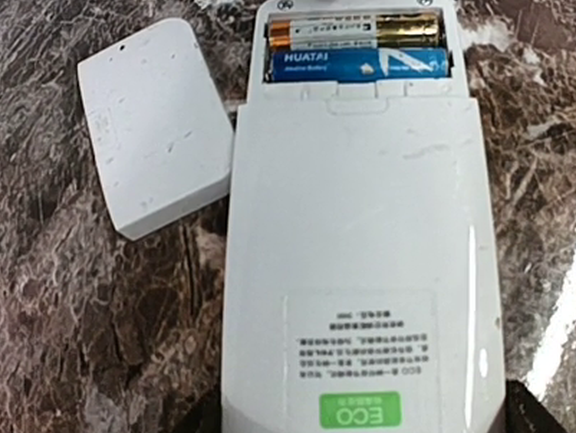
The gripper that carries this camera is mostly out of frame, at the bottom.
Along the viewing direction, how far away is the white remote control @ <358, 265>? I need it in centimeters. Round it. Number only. 9
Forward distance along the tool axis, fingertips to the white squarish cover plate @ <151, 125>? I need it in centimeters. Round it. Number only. 5
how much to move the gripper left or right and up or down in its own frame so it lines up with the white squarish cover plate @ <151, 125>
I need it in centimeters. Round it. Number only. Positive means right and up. [-5, 5]
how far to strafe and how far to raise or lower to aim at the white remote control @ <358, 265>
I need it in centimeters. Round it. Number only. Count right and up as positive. [0, 3]
